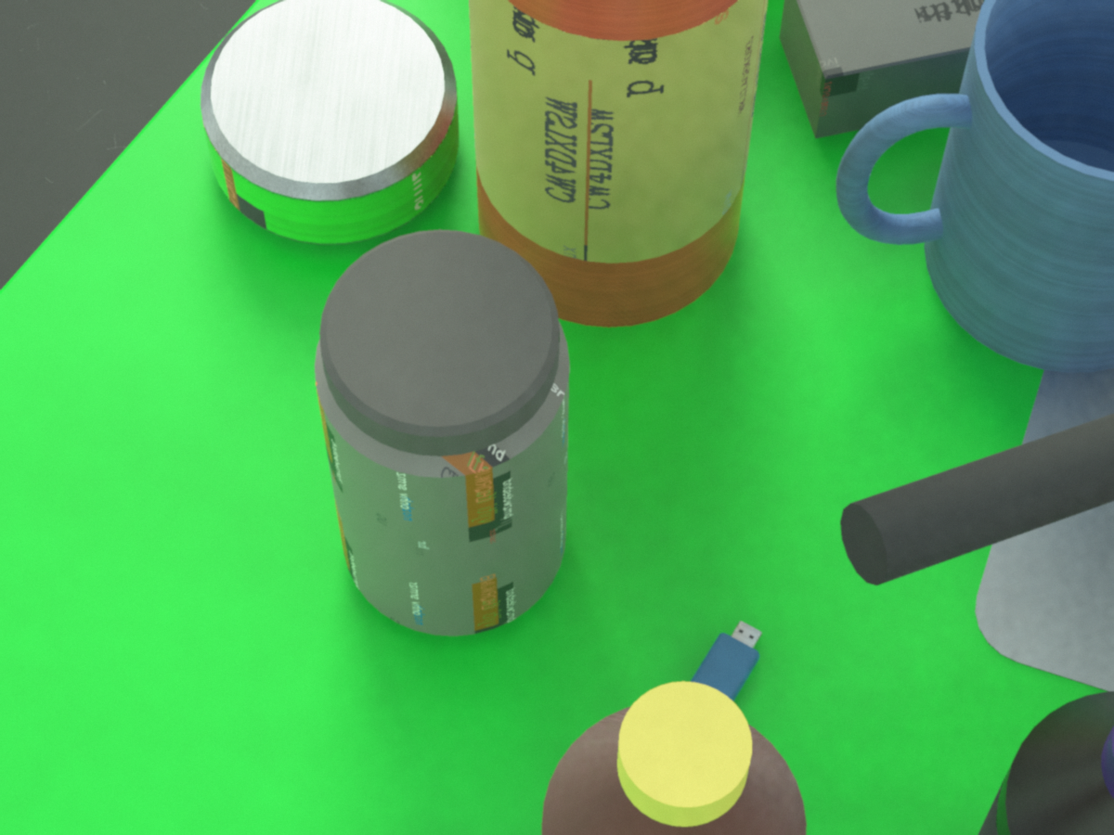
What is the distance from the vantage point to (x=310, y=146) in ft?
2.66

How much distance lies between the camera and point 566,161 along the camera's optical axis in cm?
73.8

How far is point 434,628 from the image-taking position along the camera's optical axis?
29.74 inches

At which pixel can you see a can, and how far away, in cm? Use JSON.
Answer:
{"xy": [330, 119], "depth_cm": 81.5}

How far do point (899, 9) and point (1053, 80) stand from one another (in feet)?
0.19

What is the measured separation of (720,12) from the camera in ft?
2.25

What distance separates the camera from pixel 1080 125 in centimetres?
84.0

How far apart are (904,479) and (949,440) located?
2.1 cm

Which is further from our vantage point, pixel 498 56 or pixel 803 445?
pixel 803 445

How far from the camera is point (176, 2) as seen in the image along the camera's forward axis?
1.84 m

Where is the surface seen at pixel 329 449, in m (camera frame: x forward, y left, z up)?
(0.698, 0.064, -0.009)

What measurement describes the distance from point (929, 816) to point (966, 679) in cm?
4.6

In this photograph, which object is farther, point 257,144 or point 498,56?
point 257,144

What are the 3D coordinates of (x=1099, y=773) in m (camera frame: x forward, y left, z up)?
(0.610, -0.133, -0.087)

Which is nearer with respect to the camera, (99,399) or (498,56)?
(498,56)

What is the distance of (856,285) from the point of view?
2.713 ft

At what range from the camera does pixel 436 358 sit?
0.66 m

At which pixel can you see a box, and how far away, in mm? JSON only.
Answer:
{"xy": [874, 55], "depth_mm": 827}

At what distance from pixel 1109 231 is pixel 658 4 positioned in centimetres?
16.2
